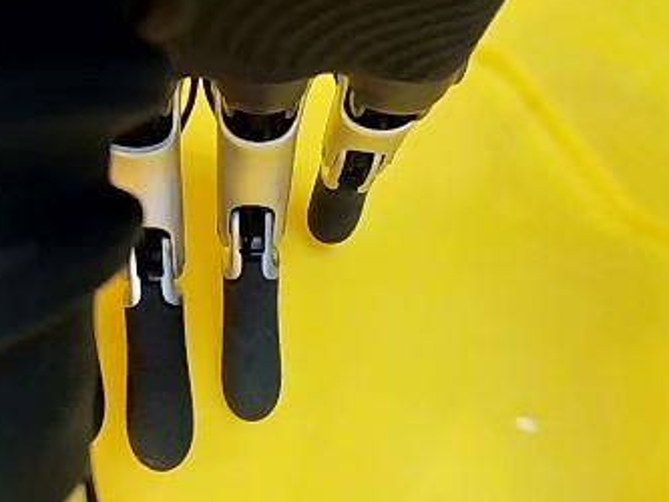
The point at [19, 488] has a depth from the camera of five centimetres.
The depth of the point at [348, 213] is sixteen centimetres.
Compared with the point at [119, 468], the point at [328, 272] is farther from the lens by four centimetres.
